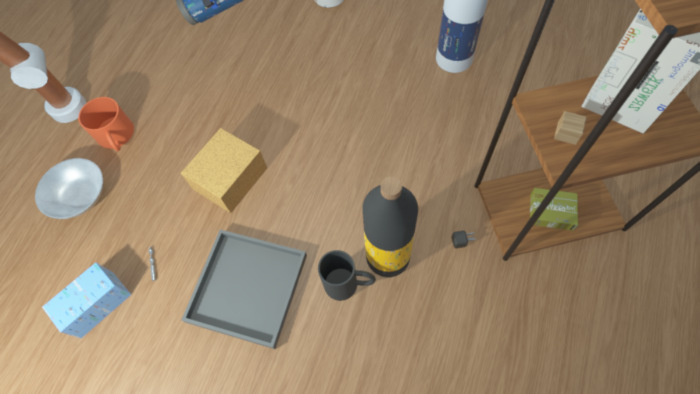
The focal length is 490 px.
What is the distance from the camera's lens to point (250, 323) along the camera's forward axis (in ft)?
3.063

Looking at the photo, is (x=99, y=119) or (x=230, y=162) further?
(x=99, y=119)

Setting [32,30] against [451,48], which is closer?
[451,48]

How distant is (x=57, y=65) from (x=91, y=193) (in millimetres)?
410

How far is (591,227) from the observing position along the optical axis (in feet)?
3.177

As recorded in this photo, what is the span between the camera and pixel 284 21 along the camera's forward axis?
126.9 centimetres

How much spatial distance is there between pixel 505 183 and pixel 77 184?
93.0 cm

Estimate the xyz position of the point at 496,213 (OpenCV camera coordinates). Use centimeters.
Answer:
(29.6, 3.4, 99.1)

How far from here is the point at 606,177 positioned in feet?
2.278

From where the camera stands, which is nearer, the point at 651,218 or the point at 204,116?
the point at 651,218

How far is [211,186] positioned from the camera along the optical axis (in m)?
0.984

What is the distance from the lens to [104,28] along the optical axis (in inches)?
50.91

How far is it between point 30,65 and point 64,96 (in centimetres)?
12.4

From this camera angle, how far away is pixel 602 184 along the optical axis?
1.006 metres

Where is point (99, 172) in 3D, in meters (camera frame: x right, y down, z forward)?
(-0.537, -0.053, 1.051)

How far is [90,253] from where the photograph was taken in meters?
1.017

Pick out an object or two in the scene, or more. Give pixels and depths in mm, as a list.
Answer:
- bowl (69, 188): 1082 mm
- tray (245, 288): 963 mm
- bottle (389, 227): 743 mm
- box (86, 301): 901 mm

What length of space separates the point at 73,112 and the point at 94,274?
441 mm
